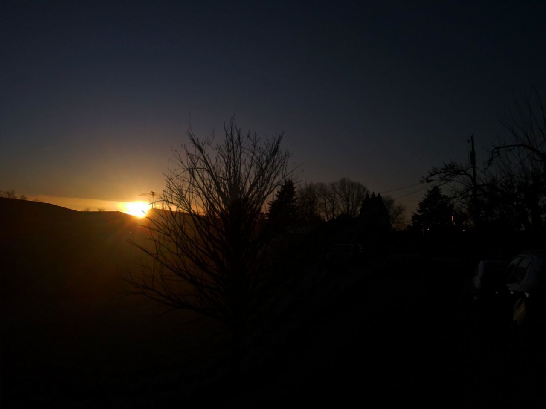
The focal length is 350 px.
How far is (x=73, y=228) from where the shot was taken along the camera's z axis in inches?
1923

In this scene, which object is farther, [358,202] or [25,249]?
[358,202]

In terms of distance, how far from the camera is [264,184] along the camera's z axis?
8.23 m

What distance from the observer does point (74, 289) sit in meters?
35.8

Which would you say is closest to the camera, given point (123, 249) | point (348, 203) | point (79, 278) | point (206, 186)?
point (206, 186)

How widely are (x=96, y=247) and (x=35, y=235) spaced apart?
733 centimetres

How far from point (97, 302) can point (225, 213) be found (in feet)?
96.9

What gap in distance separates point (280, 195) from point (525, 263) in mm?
5124

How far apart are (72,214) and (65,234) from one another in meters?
6.84

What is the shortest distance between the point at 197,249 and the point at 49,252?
42.5 m

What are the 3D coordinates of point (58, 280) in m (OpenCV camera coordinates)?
(-23.19, 8.29, 37.44)

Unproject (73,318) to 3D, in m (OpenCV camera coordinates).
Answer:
(-15.89, 9.06, 27.56)

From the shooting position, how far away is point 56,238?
149 feet

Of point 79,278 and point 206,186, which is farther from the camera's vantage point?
point 79,278

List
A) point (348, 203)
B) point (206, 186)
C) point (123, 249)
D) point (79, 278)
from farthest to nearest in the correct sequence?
point (348, 203) → point (123, 249) → point (79, 278) → point (206, 186)

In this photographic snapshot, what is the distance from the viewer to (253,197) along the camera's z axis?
8164 millimetres

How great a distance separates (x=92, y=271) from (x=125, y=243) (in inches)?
280

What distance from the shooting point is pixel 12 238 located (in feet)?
135

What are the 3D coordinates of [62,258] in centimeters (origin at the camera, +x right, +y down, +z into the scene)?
(-2563, 661, 4203)

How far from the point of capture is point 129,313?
2769 centimetres

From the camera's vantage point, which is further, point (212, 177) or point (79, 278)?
point (79, 278)

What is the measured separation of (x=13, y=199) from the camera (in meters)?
45.5

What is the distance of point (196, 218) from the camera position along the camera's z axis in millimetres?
8461
